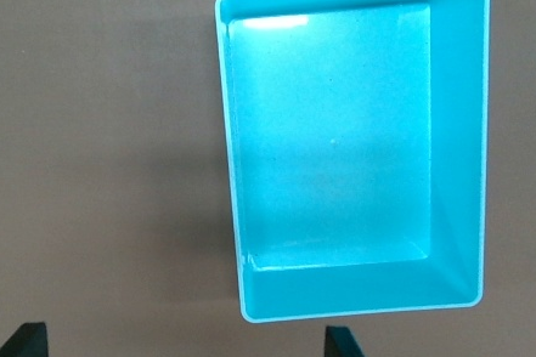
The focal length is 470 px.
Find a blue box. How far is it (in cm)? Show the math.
Location: (353, 299)
Endpoints: (228, 158), (486, 136)
Apparent size = √((486 - 228)² + (158 - 136)²) = 259 px
Real size ≈ 26.1 cm
Distance from the camera = focal length × real size / apparent size = 470 × 26.1 / 259 = 47.4 cm
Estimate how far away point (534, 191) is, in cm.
54.2
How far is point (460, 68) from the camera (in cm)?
46.0
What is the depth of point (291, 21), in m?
0.512
